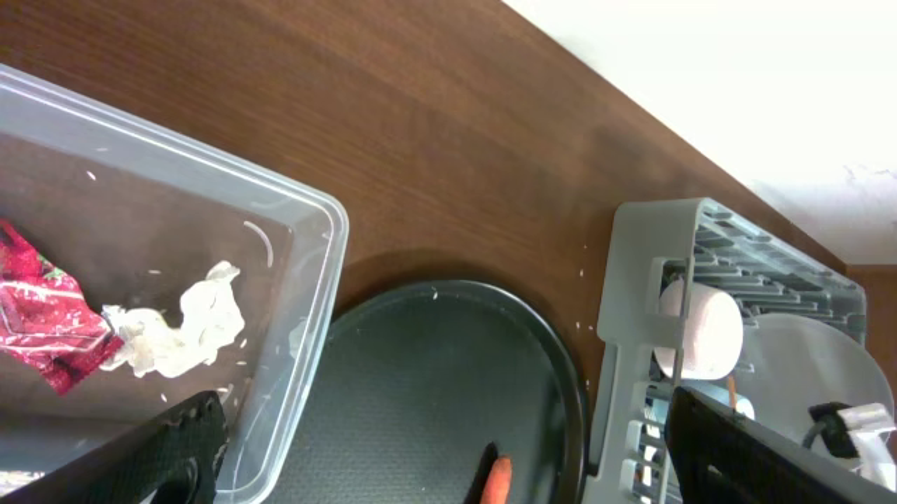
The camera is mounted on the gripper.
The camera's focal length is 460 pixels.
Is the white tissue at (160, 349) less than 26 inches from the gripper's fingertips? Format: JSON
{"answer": true}
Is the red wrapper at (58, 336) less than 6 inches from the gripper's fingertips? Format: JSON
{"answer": false}
